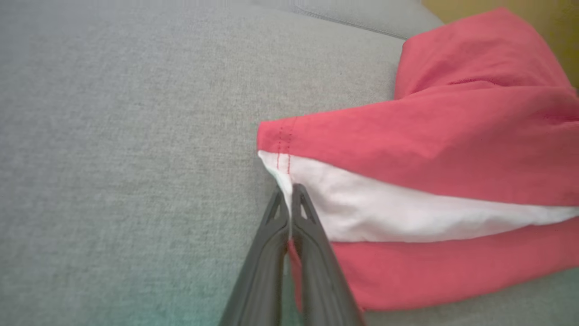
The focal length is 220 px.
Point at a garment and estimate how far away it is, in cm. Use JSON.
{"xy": [437, 171], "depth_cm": 12.5}
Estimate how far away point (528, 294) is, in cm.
12.6
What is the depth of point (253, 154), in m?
0.126
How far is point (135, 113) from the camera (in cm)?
12.3
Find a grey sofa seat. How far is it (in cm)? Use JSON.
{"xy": [143, 83], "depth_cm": 13.7}
